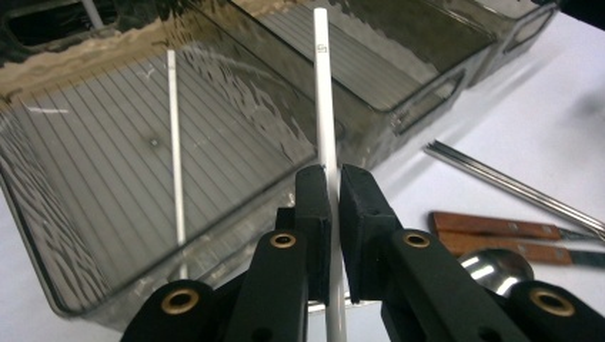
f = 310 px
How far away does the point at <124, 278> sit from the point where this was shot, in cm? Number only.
19.2
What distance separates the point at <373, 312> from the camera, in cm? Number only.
19.4
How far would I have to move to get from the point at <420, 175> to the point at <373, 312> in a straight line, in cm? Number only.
12.0
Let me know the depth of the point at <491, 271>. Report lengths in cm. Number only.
20.1
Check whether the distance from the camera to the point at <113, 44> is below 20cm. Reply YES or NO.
NO
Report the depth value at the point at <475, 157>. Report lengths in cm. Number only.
27.7
